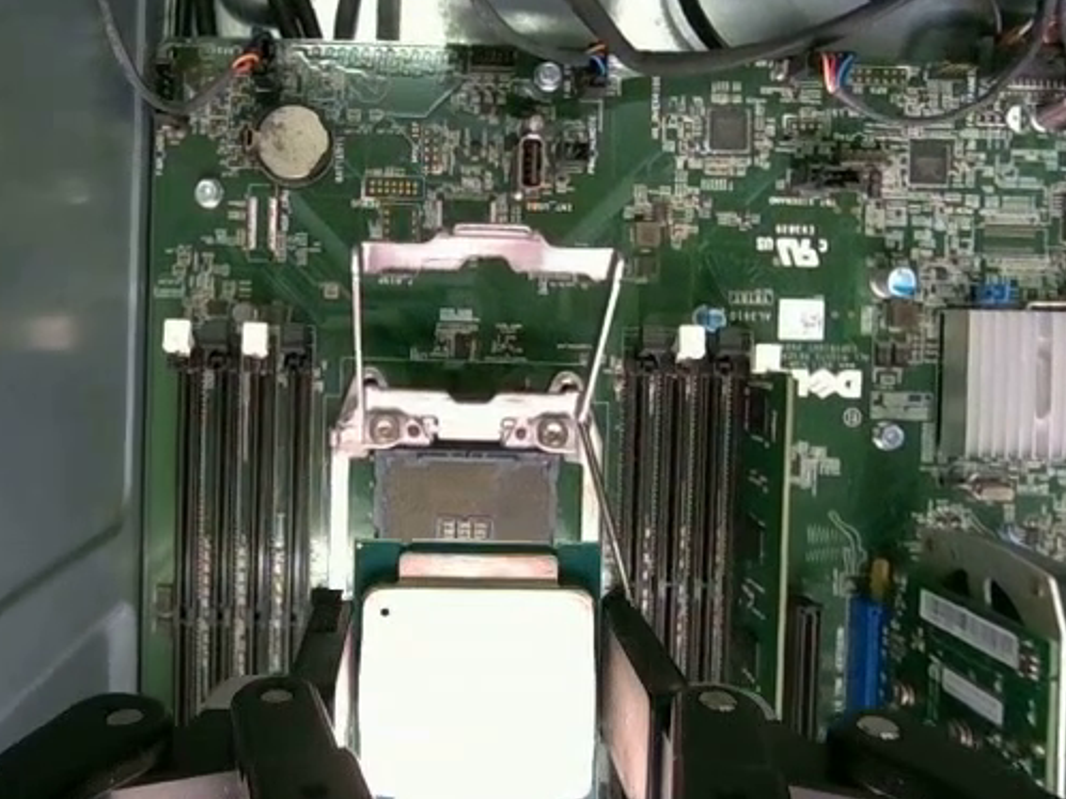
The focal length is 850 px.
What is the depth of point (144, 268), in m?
0.23
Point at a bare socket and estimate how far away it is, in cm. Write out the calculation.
Pixel: (464, 492)
Edges: (374, 494), (575, 494)
Apparent span = 575 - 374 = 201 px
Real span ≈ 5.6 cm
Depth = focal length · real span / apparent span = 850 · 5.6 / 201 = 23.7 cm
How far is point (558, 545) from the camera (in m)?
0.15
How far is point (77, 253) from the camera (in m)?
0.19
